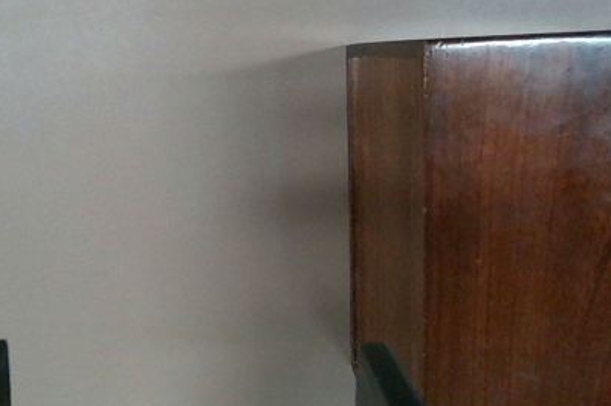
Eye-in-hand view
> What's the lateral misalignment of the wooden box seen at column 529, row 167 relative to the jaws (cm)?
right 21.8 cm
> how far forward must the claw go to be level with the wooden box seen at column 529, row 167
Answer in cm.
23.7 cm
> Figure out if the end effector must move up or down in its own image frame to point at the wooden box seen at column 529, row 167.
up
